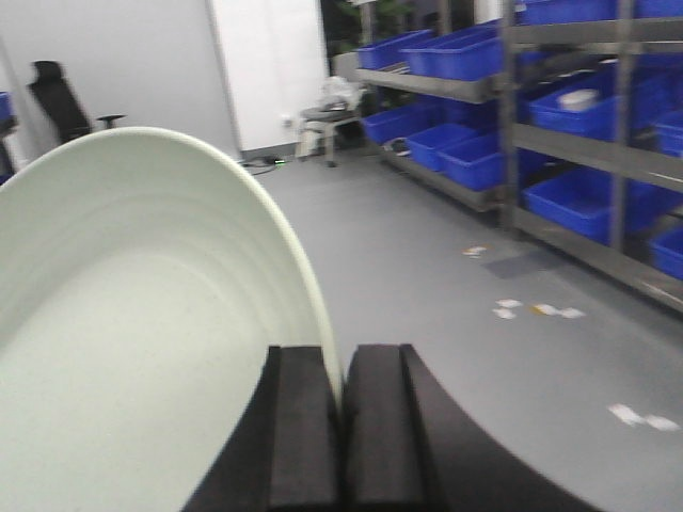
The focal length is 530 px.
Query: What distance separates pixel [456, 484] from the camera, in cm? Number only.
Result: 7.0
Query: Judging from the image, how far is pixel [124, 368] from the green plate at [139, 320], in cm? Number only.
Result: 1.7
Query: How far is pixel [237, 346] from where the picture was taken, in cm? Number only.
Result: 16.4
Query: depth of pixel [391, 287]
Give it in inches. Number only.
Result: 91.7
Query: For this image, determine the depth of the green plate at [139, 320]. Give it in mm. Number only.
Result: 181
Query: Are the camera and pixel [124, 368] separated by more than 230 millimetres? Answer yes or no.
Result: No.
